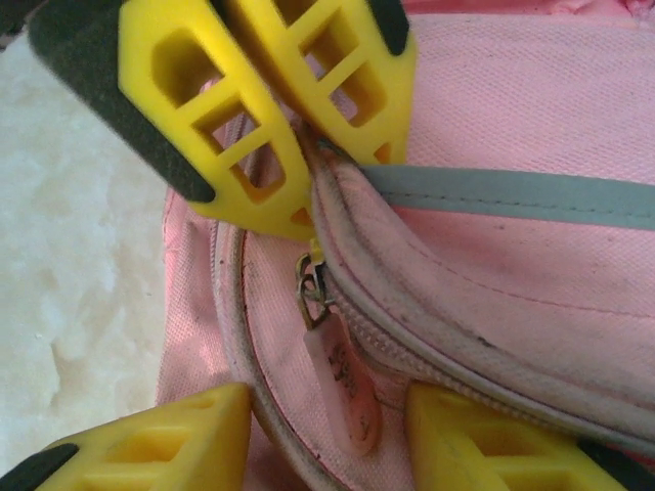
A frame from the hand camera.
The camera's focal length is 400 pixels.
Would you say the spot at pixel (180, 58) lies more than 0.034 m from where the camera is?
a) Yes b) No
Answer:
a
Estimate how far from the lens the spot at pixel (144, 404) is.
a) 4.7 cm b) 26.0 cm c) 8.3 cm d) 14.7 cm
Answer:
d
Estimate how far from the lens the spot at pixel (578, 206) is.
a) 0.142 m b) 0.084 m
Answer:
b
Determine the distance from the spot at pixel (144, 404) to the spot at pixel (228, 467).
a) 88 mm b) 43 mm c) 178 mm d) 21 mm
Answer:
a
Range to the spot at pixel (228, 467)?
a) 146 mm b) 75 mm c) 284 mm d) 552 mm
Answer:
b
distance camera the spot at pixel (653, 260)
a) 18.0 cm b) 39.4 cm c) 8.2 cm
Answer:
c
